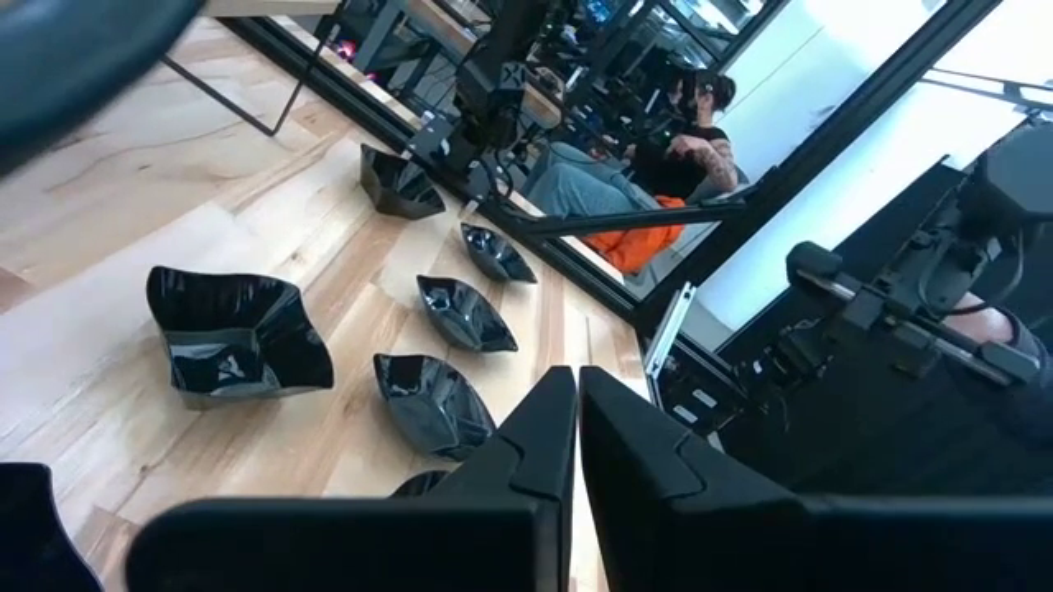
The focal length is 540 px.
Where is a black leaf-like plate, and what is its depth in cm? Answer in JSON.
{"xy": [466, 319], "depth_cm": 47.7}
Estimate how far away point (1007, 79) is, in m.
2.792
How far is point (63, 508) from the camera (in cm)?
21.6
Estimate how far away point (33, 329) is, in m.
0.256
